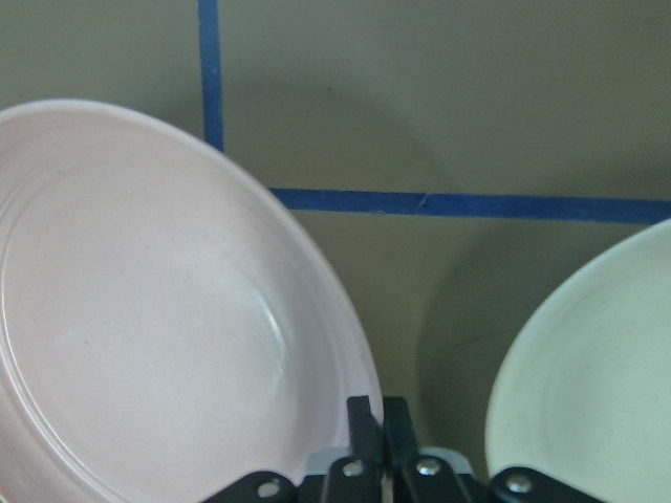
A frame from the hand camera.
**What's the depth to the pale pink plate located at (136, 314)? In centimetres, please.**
19 centimeters

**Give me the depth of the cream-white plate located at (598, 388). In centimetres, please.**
21 centimeters

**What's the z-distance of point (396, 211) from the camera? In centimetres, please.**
22 centimeters

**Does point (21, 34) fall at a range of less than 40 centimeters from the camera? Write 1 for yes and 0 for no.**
1

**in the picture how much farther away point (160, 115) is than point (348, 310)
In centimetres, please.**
6 centimeters

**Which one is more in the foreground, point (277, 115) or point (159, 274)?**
point (159, 274)

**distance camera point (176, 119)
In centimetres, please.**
23 centimeters

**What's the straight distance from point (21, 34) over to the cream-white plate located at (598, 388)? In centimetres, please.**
32 centimeters

